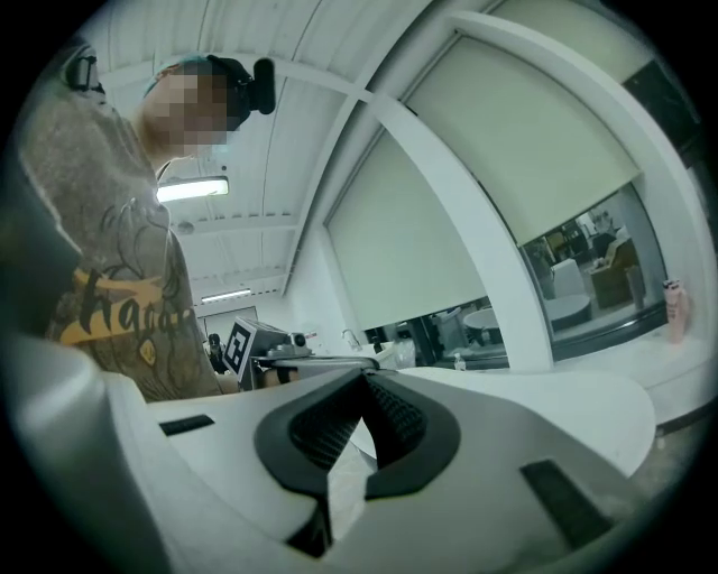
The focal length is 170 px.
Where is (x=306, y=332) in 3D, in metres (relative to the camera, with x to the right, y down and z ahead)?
(-0.944, 0.830, 2.871)

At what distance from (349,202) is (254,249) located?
2.096 metres

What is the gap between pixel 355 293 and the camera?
201.9 centimetres

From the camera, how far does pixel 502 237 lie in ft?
2.050

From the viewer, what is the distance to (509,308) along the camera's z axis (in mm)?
637

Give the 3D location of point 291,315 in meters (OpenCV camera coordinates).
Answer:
(-1.726, 0.750, 4.034)

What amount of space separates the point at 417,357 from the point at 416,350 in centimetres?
6.3

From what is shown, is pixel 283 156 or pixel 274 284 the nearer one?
pixel 283 156

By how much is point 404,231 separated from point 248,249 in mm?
2810

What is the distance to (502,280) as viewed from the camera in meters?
0.656

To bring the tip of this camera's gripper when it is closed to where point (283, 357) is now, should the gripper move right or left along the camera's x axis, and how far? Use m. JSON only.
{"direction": "left", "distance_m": 0.080}

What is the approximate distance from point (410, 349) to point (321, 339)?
1.706 metres

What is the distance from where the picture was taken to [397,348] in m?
1.721

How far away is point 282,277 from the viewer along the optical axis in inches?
150.51

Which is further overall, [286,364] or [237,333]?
[237,333]

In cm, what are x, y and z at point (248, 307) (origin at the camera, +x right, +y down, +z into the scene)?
(-273.8, 54.2, 370.7)

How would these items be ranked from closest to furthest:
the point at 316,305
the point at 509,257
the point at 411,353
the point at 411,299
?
the point at 509,257, the point at 411,299, the point at 411,353, the point at 316,305

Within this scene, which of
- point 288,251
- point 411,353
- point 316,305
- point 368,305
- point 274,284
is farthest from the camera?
point 274,284

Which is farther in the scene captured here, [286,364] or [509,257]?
[509,257]

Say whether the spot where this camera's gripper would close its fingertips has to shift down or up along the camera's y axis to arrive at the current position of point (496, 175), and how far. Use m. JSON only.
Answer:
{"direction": "up", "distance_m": 0.640}

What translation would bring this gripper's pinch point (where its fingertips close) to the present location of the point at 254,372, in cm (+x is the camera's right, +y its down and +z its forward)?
(-10.5, 3.9, 4.4)

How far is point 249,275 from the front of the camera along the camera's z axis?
332.6 centimetres

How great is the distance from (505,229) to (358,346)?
1568mm

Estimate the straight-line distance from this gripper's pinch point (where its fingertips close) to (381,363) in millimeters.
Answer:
1278

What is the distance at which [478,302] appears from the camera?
3.305 ft

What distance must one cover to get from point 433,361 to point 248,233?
3.062 metres

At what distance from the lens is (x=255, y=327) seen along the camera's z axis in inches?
6.71
